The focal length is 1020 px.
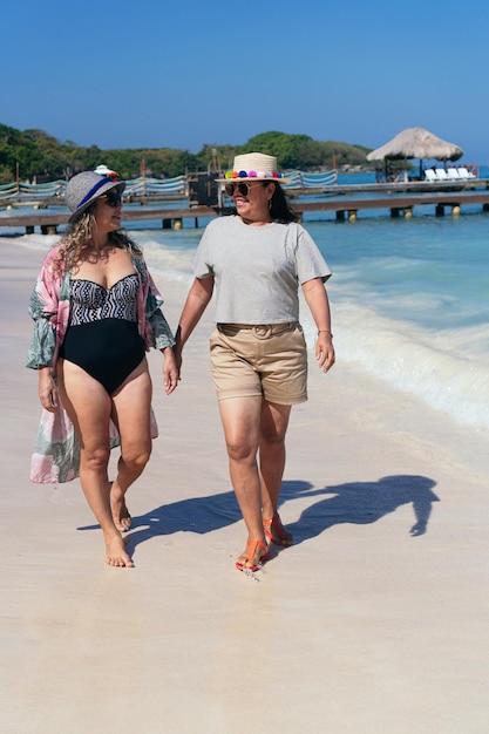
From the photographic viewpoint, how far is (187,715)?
2875mm

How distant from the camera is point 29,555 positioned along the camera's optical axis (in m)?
4.05

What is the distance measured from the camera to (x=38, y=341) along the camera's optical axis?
12.5 ft

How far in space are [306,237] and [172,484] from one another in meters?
1.82

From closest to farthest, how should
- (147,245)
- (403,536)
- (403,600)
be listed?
(403,600)
(403,536)
(147,245)

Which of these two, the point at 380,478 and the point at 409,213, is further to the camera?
the point at 409,213

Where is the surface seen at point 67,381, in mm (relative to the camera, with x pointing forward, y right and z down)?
(3867, -672, 56)

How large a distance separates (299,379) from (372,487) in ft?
4.97

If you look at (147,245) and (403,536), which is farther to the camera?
(147,245)

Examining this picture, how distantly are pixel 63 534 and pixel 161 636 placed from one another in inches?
43.5

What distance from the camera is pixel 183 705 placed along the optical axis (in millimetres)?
2930

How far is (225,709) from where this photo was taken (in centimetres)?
291

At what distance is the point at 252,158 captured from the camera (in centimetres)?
397

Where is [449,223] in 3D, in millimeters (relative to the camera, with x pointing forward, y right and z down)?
(33469, 6737, -4716)

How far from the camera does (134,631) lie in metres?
3.39

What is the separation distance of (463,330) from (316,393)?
3.93 meters

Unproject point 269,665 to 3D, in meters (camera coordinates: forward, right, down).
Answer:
(3.16, 0.08, 0.93)

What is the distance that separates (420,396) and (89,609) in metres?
4.71

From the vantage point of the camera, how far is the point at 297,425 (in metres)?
6.79

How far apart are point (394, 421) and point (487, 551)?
2717mm

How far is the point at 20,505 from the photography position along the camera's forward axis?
15.3 ft

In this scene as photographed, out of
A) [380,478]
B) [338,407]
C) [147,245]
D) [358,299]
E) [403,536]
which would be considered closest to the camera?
[403,536]

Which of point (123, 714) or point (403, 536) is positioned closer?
point (123, 714)
